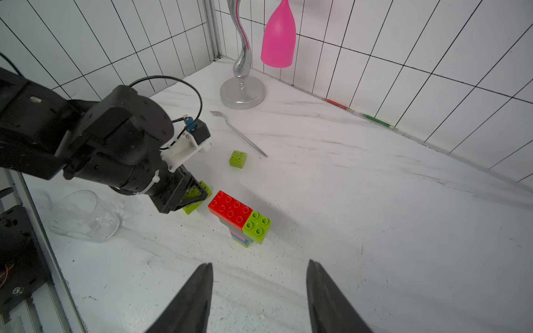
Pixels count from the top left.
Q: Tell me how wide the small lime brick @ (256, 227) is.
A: approximately 32 mm
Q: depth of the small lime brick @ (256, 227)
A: approximately 266 mm
